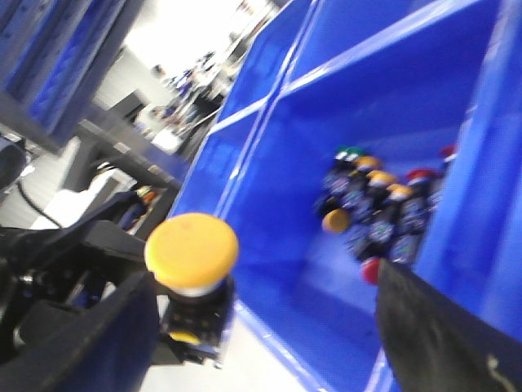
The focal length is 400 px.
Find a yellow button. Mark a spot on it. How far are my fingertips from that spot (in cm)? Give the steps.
Where the fingertips would meet: pixel (268, 297), depth ≈ 11.7 cm
Yellow button: pixel (192, 249), depth ≈ 16.7 cm
Forward = object depth − fingertip depth = 16.7 − 11.7 = 5.0 cm
Right of the fingertips ≈ -3.0 cm
Down from the fingertips ≈ -0.6 cm
Straight-line distance = √(forward² + right² + down²) = √(5.0² + (-3.0)² + (-0.6)²) = 5.9 cm
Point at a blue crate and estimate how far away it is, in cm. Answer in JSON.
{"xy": [426, 79], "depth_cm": 43.3}
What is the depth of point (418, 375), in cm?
9.1
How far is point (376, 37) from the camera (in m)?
0.444
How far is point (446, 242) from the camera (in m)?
0.231
